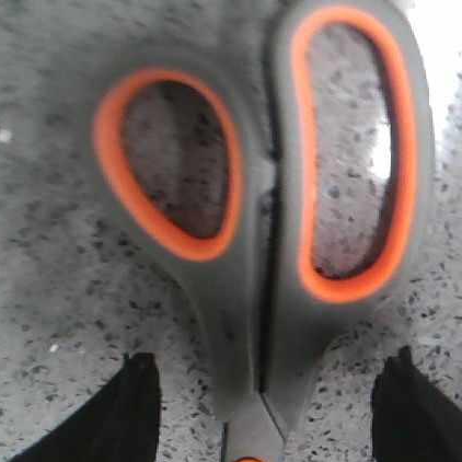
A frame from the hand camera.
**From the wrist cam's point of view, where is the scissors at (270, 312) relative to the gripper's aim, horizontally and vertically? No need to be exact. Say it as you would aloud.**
right by zero centimetres, up by one centimetre

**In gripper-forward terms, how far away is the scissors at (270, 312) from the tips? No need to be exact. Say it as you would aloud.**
two centimetres

